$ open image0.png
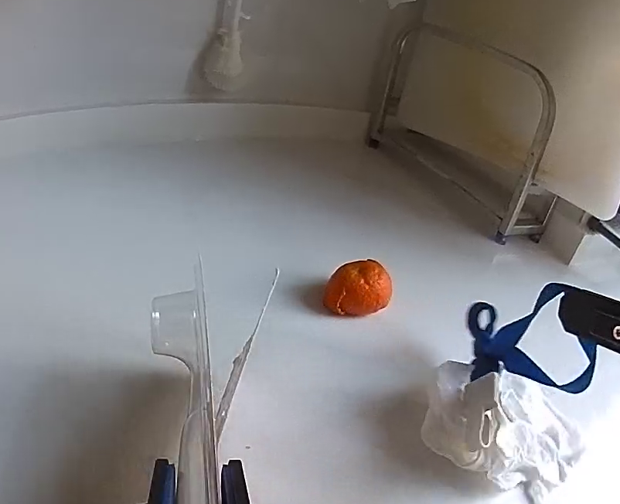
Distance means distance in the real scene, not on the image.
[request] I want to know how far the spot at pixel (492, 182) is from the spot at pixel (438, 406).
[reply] Just about 32.1 cm.
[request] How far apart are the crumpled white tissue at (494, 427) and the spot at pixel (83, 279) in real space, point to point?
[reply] approx 23.0 cm
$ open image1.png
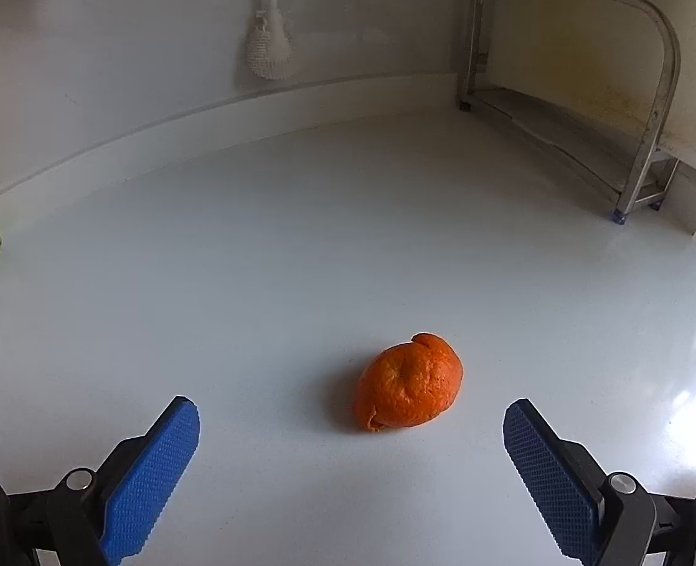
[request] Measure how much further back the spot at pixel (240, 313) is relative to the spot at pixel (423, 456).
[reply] Close to 5.2 cm.
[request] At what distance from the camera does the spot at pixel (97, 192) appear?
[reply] The spot at pixel (97, 192) sits about 28.4 cm away.
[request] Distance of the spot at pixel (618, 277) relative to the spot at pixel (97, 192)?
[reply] 41.4 cm
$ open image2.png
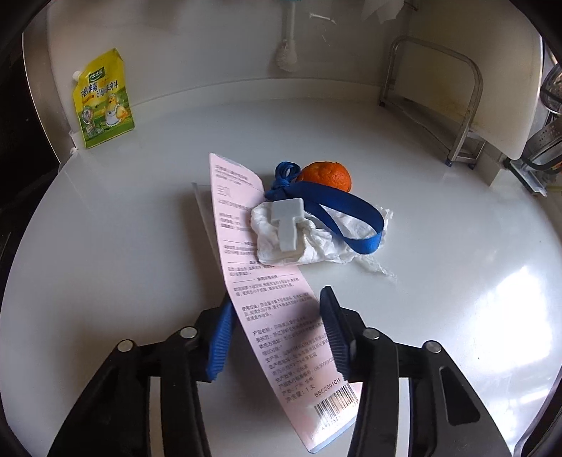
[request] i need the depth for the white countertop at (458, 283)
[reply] Roughly 13.2 cm.
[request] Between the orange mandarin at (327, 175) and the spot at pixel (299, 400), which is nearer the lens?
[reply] Going with the spot at pixel (299, 400).
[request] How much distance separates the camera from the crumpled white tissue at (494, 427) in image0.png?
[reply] Maybe 19.2 cm.
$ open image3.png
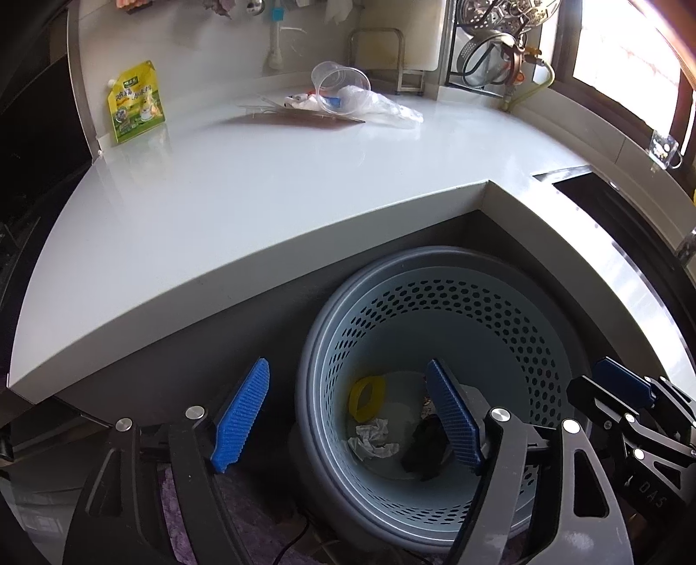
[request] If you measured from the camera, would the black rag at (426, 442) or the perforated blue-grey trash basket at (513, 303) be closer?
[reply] The perforated blue-grey trash basket is closest.
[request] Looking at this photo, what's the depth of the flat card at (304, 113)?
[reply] Close to 29.8 cm.
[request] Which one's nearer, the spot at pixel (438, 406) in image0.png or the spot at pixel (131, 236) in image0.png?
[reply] The spot at pixel (438, 406) in image0.png is nearer the lens.
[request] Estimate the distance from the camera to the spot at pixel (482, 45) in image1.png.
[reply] The depth is 31.4 cm.
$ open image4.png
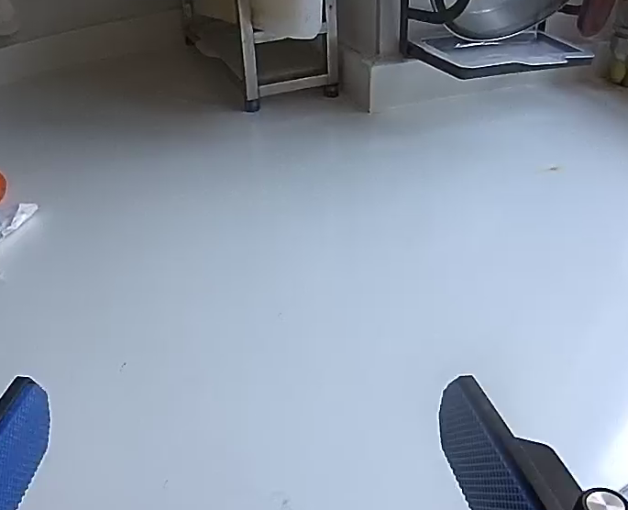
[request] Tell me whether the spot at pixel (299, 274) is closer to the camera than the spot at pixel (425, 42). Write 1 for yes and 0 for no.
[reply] 1
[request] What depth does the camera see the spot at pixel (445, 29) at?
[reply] The camera is 40.6 cm from the spot at pixel (445, 29).
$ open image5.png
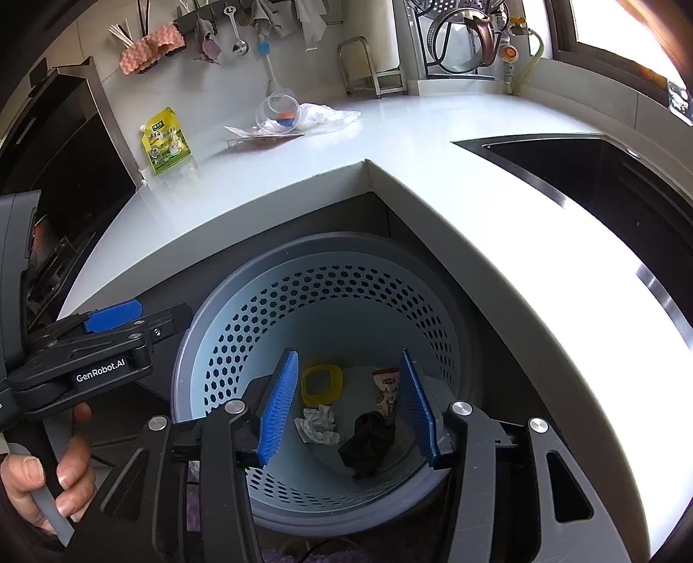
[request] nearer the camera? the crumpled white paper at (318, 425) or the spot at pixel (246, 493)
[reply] Looks like the spot at pixel (246, 493).
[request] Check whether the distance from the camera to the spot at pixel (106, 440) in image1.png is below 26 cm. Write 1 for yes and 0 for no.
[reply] 1
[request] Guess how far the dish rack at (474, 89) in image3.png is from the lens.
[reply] I'd estimate 46.0 cm.
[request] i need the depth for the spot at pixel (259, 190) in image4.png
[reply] Looks like 34.7 cm.
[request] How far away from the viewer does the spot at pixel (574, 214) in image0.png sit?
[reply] 44.9 cm, roughly.
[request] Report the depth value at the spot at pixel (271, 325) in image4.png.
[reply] That's 25.6 cm.
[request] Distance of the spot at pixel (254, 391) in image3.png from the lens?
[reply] About 9.4 cm from the camera.
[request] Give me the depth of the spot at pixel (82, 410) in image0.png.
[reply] Maybe 17.5 cm.
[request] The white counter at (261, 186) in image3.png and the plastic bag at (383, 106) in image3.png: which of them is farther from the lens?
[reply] That's the plastic bag.
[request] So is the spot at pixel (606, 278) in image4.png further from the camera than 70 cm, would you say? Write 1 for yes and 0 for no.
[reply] 0
